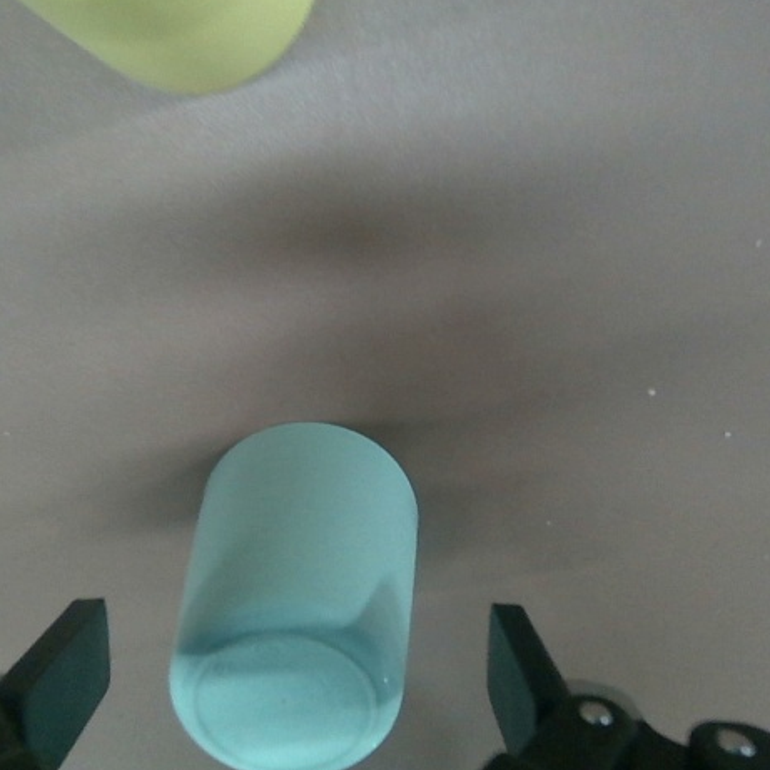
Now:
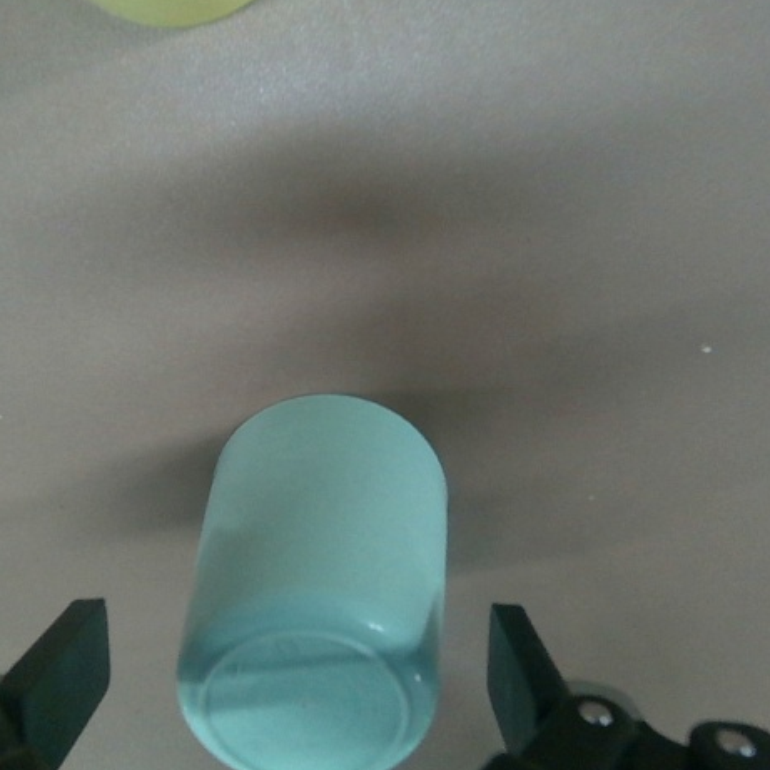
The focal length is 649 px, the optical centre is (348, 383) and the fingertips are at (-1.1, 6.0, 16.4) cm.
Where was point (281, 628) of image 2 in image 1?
[264, 634]
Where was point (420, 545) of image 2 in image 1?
[390, 561]
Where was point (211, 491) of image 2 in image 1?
[201, 509]
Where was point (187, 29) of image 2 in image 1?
[199, 96]
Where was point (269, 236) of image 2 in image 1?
[263, 277]
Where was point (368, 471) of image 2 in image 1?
[345, 495]
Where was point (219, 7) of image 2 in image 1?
[228, 79]
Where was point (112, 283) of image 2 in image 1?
[117, 315]
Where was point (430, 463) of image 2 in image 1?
[402, 487]
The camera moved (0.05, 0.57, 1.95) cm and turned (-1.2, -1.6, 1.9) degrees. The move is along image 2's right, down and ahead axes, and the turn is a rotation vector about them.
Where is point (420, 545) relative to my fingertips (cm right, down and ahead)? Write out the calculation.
Match in image 1: (390, 561)
Lens distortion: small
With the camera's turn undone = (390, 561) rotated by (1.2, 1.6, -1.9) degrees = (414, 545)
Disparity in x = 414 - 420 = -6 px, too small to triangulate
Depth by eye ≈ 16.0 cm
Right of the camera = (x - centre x) × depth / focal length = (420 - 348) × 16.0 / 649 = 1.8 cm
Down from the camera = (y - centre y) × depth / focal length = (545 - 383) × 16.0 / 649 = 4.0 cm
Offset = (right, down, depth) - fingertips = (1.8, 4.0, 16.0) - (-1.1, 6.0, 16.4) = (2.9, -2.0, -0.4) cm
Would the fingertips close on that exact spot? no
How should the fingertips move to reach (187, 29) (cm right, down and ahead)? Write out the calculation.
Match in image 1: (199, 96)
Lens distortion: small
With the camera's turn undone = (199, 96) rotated by (1.2, 1.6, -1.9) degrees = (207, 86)
Disparity in y = 86 - 29 = 57 px
Pixels from centre = 86 - 383 = -297 px
Depth = (focal length × move down - pixels from centre × move ahead) / disparity = (649 × 0.57 - (-297) × 1.95) / 57 = (369.93 - (-579.15)) / 57 = 949.08 / 57 = 16.7 cm
Right of the camera ≈ -4.2 cm
Down from the camera ≈ -9.3 cm
Offset = (right, down, depth) - fingertips = (-4.2, -9.3, 16.7) - (-1.1, 6.0, 16.4) = (-3.1, -15.3, 0.3) cm
Would the fingertips close on that exact spot? no
